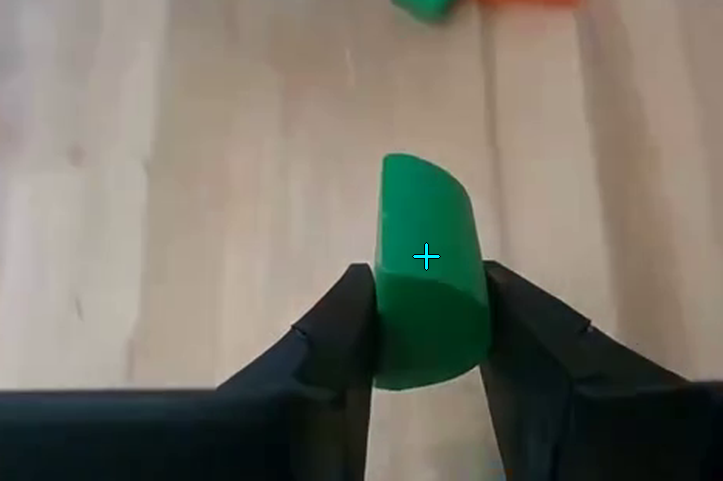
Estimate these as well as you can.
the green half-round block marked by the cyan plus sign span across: 2 cm
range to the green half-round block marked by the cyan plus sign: 9 cm
